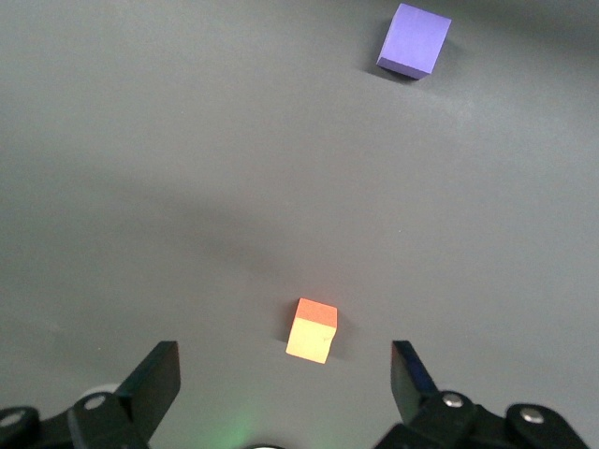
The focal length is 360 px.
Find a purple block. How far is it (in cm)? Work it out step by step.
Location: (416, 33)
Opposite edges: (387, 33), (439, 51)
Size in pixels = sqrt((439 - 387)**2 + (51 - 33)**2) = 55 px
Real size ~ 6.3 cm
Distance from the camera = focal length * real size / size in pixels = 360 * 6.3 / 55 = 41.2 cm
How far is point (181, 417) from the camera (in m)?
0.647
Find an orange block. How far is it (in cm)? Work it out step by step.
Location: (314, 322)
Opposite edges: (305, 358), (321, 304)
Size in pixels = sqrt((321 - 305)**2 + (358 - 304)**2) = 56 px
Real size ~ 8.3 cm
Distance from the camera = focal length * real size / size in pixels = 360 * 8.3 / 56 = 53.4 cm
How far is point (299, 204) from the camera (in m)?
0.530
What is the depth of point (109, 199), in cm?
55.4
